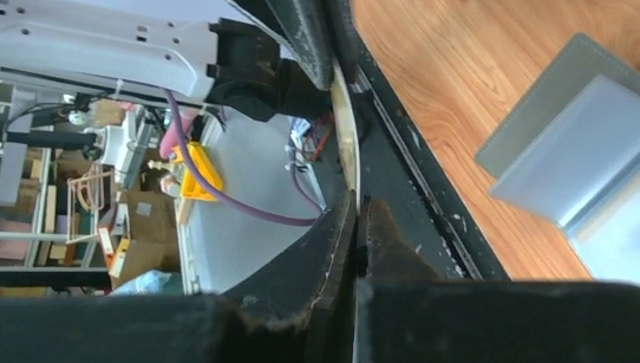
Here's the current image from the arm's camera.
Which is at a greater distance from the camera, the point at <293, 148> or the point at <381, 130>?
1: the point at <381, 130> 2: the point at <293, 148>
2
From this vantage point, how far off is the point at <457, 144>?
1: 0.406 meters 2: 0.651 meters
1
depth of the point at <492, 27>
1: 0.382 meters 2: 0.254 meters
1
From the camera's point of view, is the point at <405, 298> or the point at <372, 73> farther away?
1: the point at <372, 73> 2: the point at <405, 298>
1
